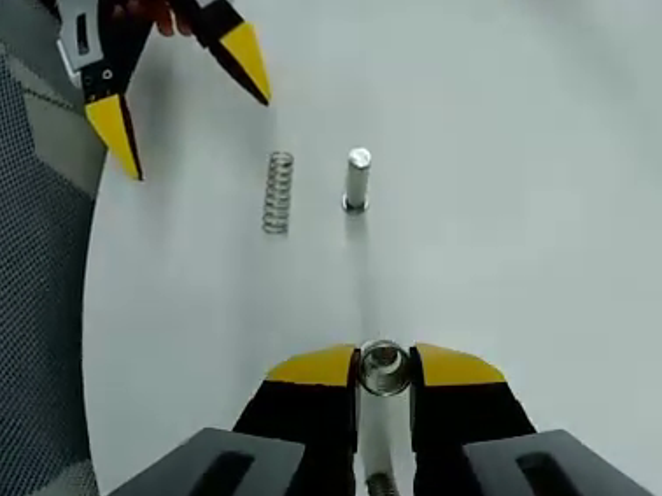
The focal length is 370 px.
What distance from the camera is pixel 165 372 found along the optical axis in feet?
0.675

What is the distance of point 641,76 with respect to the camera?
27.4 cm

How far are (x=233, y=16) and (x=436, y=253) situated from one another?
0.188m

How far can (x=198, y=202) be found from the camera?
0.787ft

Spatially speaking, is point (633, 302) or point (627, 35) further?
point (627, 35)

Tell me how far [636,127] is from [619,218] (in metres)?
0.117

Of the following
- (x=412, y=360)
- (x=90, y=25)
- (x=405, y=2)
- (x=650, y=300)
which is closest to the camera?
(x=412, y=360)

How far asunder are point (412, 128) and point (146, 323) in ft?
0.746

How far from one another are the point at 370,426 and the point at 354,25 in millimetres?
316

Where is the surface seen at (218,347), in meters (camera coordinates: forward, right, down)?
(0.210, -0.068, 0.061)

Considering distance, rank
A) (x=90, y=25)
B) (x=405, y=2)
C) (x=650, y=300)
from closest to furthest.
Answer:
(x=90, y=25) → (x=650, y=300) → (x=405, y=2)

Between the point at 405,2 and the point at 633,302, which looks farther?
the point at 405,2

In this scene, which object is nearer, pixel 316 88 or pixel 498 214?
pixel 498 214

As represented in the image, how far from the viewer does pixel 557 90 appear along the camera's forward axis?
26.5 centimetres

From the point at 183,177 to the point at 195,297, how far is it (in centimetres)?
8.5

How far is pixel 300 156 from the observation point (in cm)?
24.8

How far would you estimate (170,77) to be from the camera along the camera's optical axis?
0.276 metres

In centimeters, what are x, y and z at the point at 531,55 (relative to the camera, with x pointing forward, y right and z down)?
(27.9, 18.9, -17.8)

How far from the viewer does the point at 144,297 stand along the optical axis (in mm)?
221

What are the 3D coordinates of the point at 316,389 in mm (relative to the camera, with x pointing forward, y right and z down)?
(90, -4, 36)

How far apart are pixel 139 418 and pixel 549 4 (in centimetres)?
55.0

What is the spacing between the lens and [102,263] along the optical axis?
0.748 feet

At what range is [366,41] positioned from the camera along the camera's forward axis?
28.3 cm
